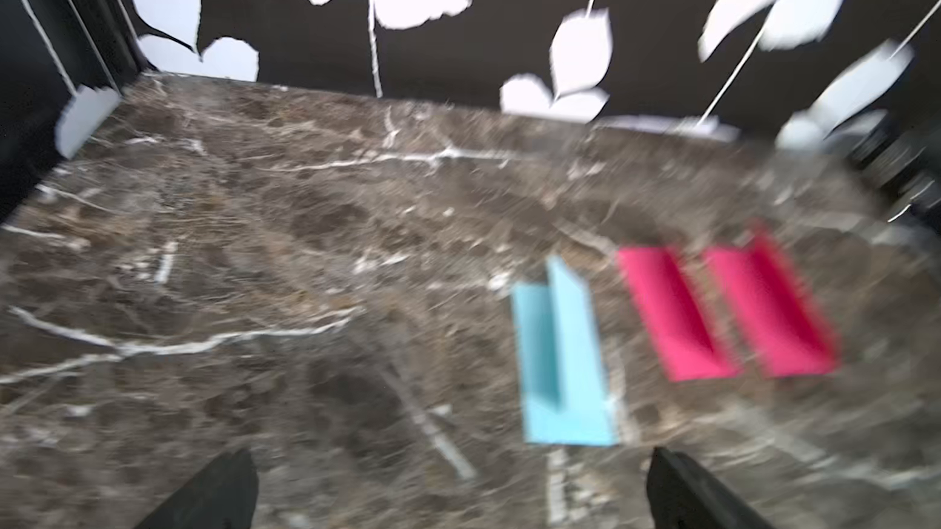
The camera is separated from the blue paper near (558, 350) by 11.9 inches.
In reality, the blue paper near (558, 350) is 2.5 inches wide.
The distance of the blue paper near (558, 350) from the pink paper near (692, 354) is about 4.1 inches.
